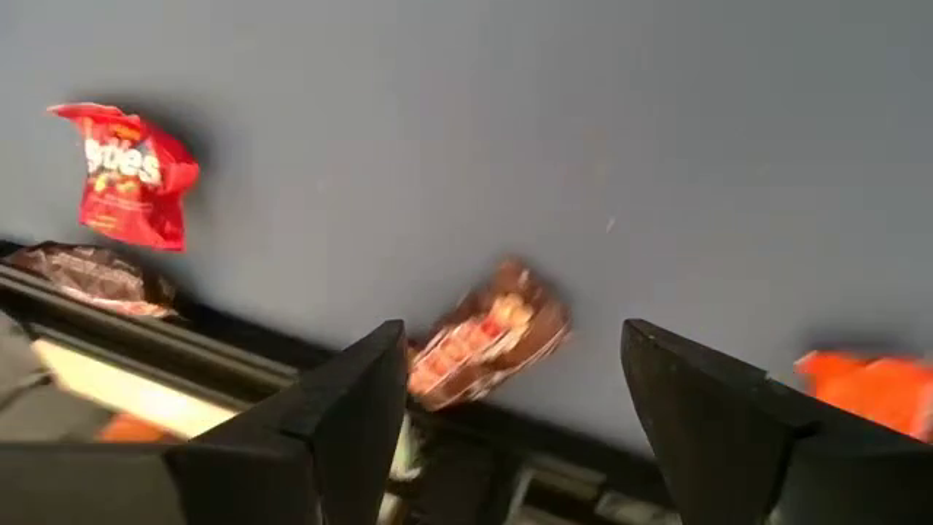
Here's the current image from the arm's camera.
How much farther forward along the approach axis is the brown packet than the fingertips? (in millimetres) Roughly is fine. approximately 70 mm
